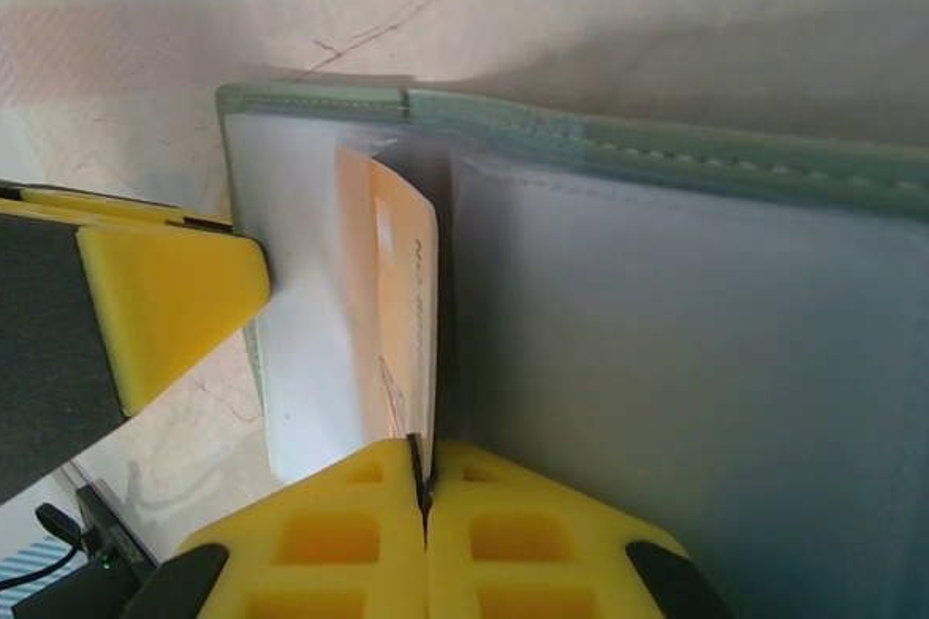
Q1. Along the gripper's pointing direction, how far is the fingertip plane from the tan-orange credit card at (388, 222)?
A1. ~1.0 inches

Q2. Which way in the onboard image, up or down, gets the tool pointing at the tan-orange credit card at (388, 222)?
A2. Up

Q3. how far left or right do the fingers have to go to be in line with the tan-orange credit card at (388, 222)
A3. 0.2 inches left

